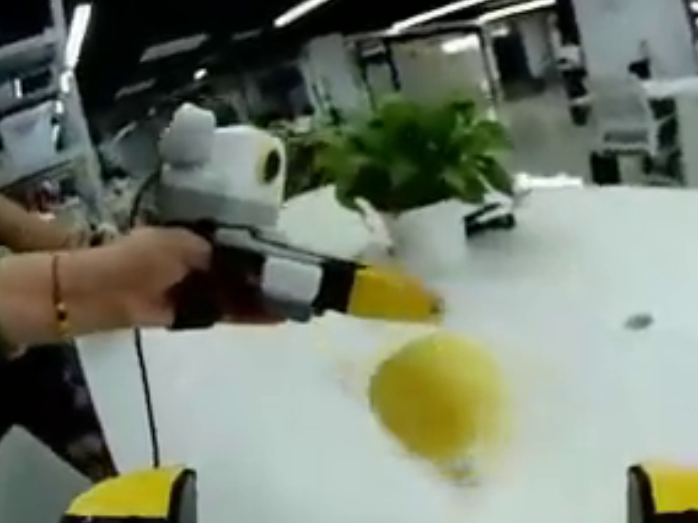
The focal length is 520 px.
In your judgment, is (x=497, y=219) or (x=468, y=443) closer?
(x=468, y=443)

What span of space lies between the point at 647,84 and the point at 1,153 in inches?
152.39

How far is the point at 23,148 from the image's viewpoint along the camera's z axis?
213.0 cm

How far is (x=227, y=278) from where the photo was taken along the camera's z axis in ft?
1.022

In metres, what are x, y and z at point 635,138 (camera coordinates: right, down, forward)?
(1.901, -0.826, 3.036)

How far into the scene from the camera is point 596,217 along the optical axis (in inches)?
38.88

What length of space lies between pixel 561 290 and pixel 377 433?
0.376 metres

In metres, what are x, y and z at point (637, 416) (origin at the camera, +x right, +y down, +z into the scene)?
(0.279, 0.156, 0.438)

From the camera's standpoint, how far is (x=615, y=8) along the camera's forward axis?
4.697 m

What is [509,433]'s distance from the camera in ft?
1.596

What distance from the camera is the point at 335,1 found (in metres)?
5.544

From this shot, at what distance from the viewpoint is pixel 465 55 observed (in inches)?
216.67

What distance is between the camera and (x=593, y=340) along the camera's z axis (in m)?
0.591

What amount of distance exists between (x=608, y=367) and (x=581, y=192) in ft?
2.531

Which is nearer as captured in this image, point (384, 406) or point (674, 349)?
point (384, 406)

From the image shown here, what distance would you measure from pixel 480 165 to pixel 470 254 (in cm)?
18.6

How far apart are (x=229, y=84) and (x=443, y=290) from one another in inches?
223.83

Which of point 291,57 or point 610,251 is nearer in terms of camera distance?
point 610,251

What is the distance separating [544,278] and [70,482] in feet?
2.409

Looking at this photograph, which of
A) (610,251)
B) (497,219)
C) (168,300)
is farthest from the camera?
(497,219)

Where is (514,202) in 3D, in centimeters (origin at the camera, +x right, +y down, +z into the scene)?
(39.3, -14.1, 118.8)

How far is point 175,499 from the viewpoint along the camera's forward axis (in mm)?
98

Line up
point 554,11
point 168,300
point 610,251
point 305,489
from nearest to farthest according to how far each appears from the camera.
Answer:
point 168,300
point 305,489
point 610,251
point 554,11
